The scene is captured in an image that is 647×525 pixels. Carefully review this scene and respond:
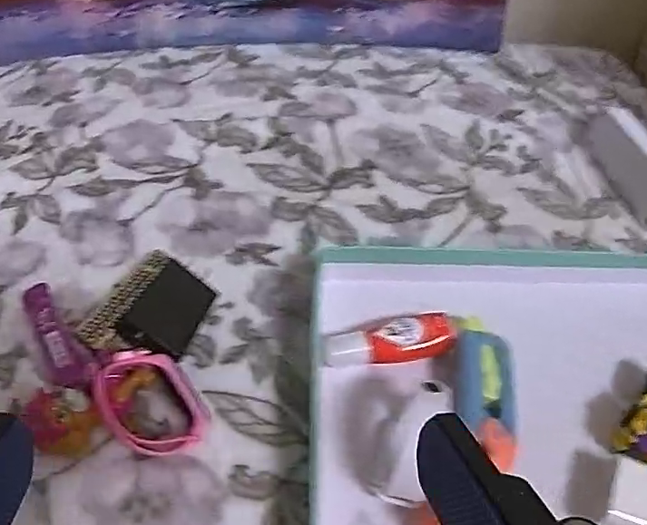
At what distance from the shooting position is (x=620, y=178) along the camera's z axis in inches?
17.57

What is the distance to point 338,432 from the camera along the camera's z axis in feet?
0.983

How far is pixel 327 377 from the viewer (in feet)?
1.052

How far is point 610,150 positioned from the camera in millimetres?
454

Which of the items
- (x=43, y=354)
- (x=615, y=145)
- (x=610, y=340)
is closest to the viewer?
(x=43, y=354)

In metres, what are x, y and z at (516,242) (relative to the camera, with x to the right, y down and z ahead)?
(0.146, -0.015, 0.402)

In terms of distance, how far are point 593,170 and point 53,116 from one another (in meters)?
0.502

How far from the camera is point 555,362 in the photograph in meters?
0.338

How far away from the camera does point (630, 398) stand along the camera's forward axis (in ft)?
1.062

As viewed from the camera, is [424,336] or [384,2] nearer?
[424,336]

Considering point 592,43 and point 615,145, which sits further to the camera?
point 592,43

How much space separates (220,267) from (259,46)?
0.289 metres

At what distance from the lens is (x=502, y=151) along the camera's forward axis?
0.465 m

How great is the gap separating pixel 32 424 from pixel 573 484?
1.006 feet

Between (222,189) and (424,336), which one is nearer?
(424,336)

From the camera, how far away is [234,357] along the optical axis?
327mm

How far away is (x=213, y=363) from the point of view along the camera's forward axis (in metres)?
0.323

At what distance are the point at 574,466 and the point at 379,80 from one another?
381 mm

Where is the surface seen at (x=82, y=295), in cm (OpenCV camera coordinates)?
(-15.9, 2.2, 34.3)

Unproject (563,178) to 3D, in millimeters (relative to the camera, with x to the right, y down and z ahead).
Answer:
(213, -72, 452)

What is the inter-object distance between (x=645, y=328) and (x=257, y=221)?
298mm

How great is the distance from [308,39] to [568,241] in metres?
0.328

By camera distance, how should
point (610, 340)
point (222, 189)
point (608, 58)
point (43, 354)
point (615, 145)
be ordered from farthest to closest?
point (608, 58), point (615, 145), point (222, 189), point (610, 340), point (43, 354)
